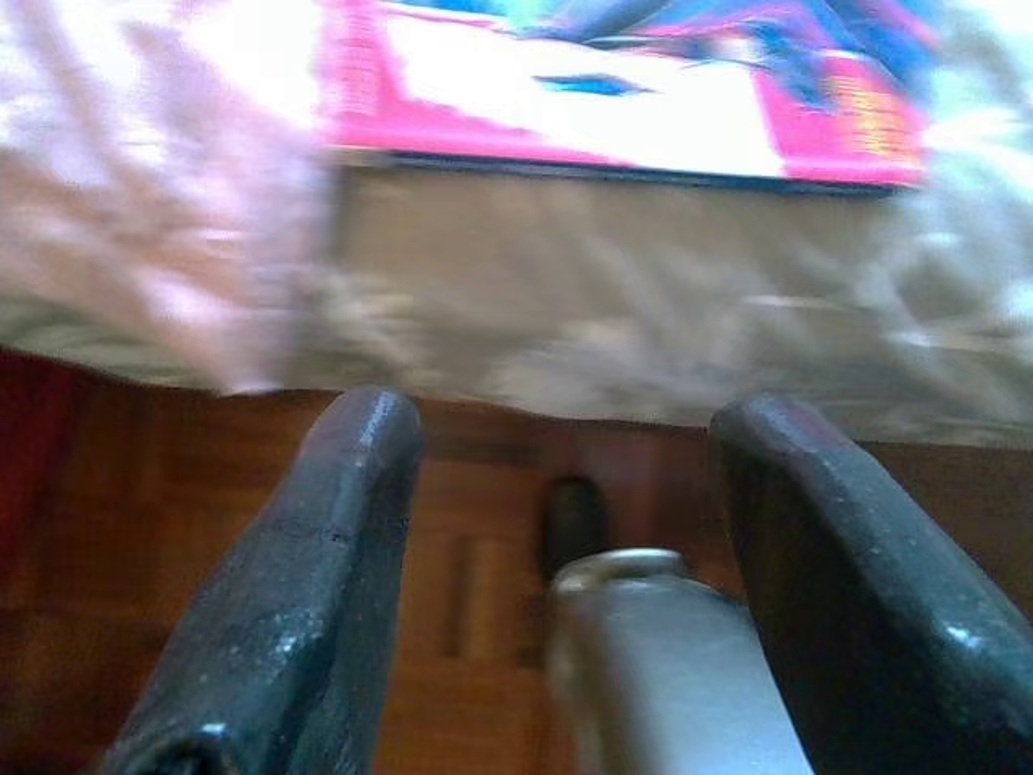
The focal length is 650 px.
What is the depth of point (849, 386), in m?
0.326
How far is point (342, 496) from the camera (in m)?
0.067
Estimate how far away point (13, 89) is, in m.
0.218
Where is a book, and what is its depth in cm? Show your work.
Position in the image: (791, 96)
Edge pixels: (325, 96), (925, 96)
Size in pixels = 925 - 325 = 600 px
Actual size ≈ 23.2 cm
Distance from the camera = focal length * actual size / size in pixels = 650 * 23.2 / 600 = 25.1 cm
